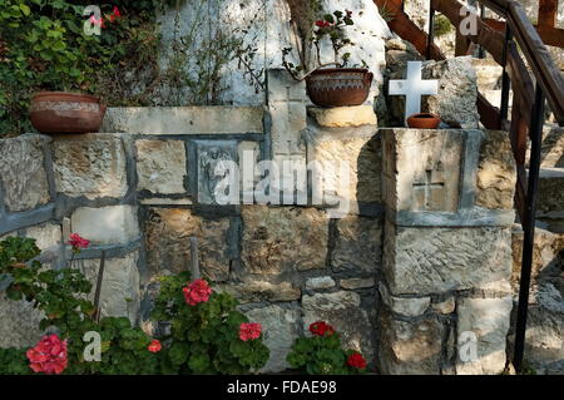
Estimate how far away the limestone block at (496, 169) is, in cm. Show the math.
Edge pixels: (500, 130), (493, 209)
Actual size ≈ 33.4 cm
Apparent size = √((500 − 493)² + (209 − 130)²) = 79 px
Focal length ≈ 400 px
Depth = focal length × actual size ÷ apparent size = 400 × 33.4 ÷ 79 = 169.1 cm
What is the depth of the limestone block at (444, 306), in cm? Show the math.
Edge pixels: (431, 305), (455, 305)
Actual size ≈ 10.8 cm
Apparent size = 455 − 431 = 24 px
Depth = focal length × actual size ÷ apparent size = 400 × 10.8 ÷ 24 = 180.0 cm
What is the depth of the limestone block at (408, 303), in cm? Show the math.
Edge pixels: (378, 290), (429, 305)
Actual size ≈ 23.5 cm
Apparent size = √((429 − 378)² + (305 − 290)²) = 53 px
Depth = focal length × actual size ÷ apparent size = 400 × 23.5 ÷ 53 = 177.4 cm
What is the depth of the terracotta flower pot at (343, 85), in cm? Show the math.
Edge pixels: (305, 86), (370, 86)
Actual size ≈ 29.4 cm
Apparent size = 370 − 305 = 65 px
Depth = focal length × actual size ÷ apparent size = 400 × 29.4 ÷ 65 = 180.9 cm
